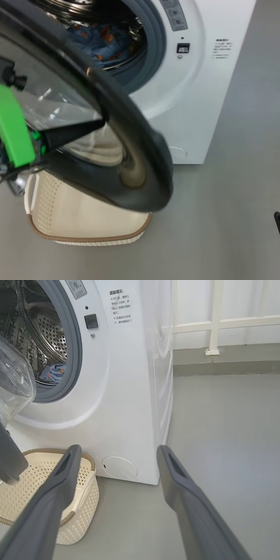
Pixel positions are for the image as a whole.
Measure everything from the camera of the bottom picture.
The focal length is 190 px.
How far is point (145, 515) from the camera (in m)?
0.498
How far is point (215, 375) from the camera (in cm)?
104.7
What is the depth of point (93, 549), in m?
0.457
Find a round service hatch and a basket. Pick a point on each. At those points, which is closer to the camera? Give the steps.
Round service hatch: pixel (119, 468), depth ≈ 54.1 cm
Basket: pixel (24, 490), depth ≈ 59.8 cm
Compare the depths: 54.1 < 59.8
Answer: round service hatch
